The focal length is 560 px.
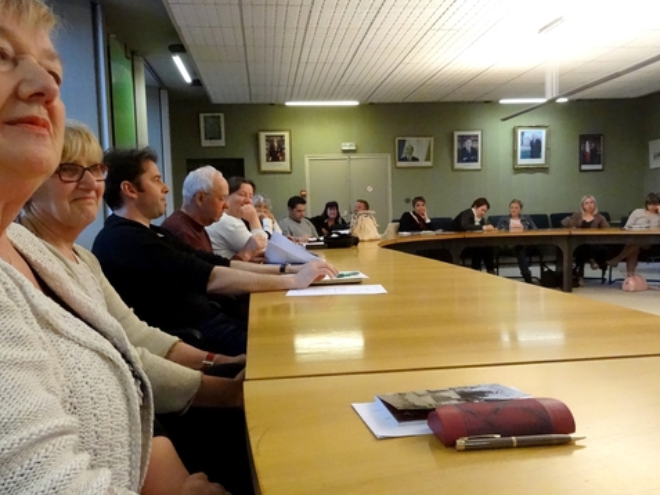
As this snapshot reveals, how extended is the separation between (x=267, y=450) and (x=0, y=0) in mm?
727

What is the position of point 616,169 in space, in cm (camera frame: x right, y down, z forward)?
(543, -148, 1076)

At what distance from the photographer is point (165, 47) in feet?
23.7

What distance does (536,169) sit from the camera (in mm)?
10641

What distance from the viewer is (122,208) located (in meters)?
2.26

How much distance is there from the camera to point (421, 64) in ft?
24.2

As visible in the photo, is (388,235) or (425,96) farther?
(425,96)

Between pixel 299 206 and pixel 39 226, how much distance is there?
488 cm

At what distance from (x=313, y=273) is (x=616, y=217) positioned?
10.1 m

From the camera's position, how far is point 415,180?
10451mm

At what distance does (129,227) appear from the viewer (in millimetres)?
2173

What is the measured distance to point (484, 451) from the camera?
706mm

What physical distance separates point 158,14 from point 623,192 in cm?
893

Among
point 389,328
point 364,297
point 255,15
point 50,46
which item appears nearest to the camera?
point 50,46

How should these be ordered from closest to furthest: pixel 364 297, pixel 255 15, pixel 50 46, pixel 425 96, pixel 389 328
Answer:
pixel 50 46 → pixel 389 328 → pixel 364 297 → pixel 255 15 → pixel 425 96

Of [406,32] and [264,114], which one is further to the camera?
[264,114]

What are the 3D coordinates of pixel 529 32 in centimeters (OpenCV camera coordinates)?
(213, -229, 608)

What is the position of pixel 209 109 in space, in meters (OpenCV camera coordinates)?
(-2.15, -2.45, 10.09)

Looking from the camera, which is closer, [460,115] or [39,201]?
[39,201]

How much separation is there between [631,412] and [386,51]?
6.45 m

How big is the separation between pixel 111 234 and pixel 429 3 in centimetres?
403

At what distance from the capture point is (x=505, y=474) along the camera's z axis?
0.64 m

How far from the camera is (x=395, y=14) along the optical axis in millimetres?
5389
